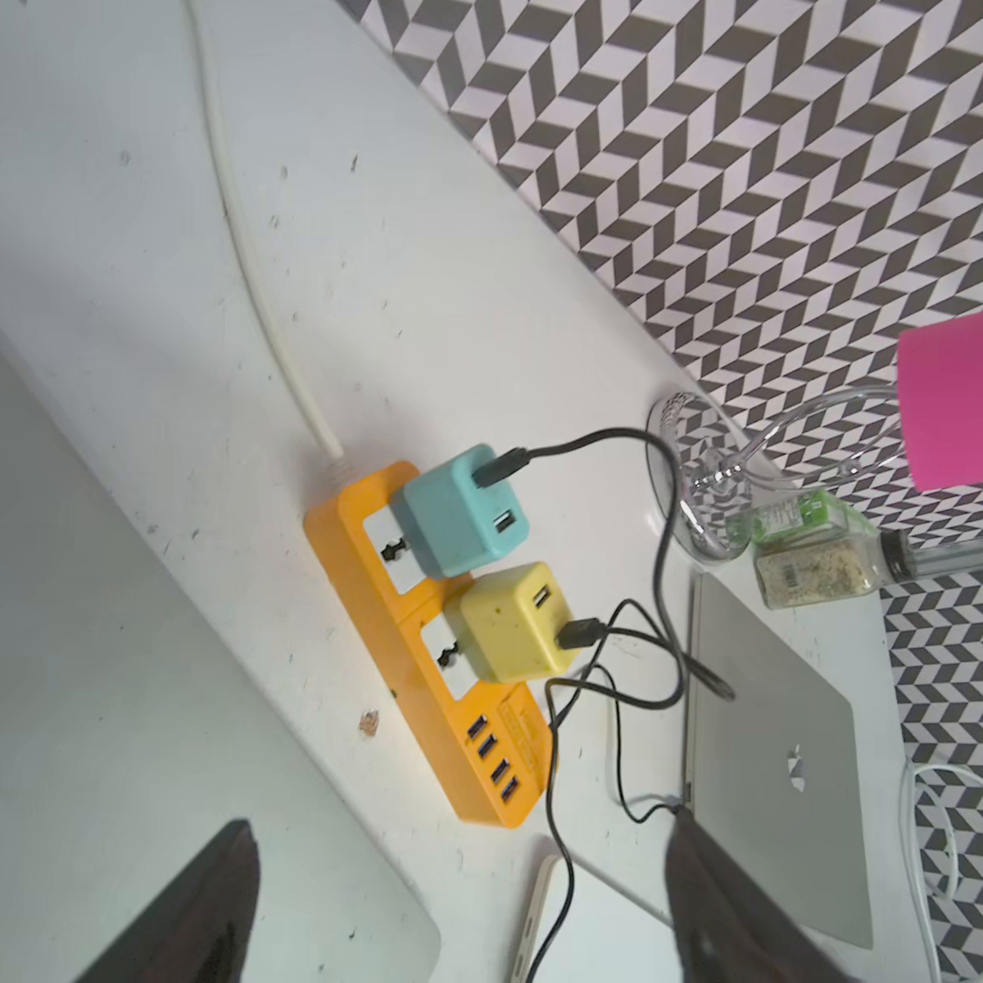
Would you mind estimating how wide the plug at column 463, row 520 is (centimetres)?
5.3 centimetres
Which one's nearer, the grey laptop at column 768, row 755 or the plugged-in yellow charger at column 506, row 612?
The plugged-in yellow charger
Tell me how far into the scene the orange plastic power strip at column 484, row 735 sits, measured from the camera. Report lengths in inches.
10.1 inches
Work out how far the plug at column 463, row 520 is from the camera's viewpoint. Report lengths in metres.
0.228 metres
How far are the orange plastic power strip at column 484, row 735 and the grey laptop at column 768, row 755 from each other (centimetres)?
33.6 centimetres
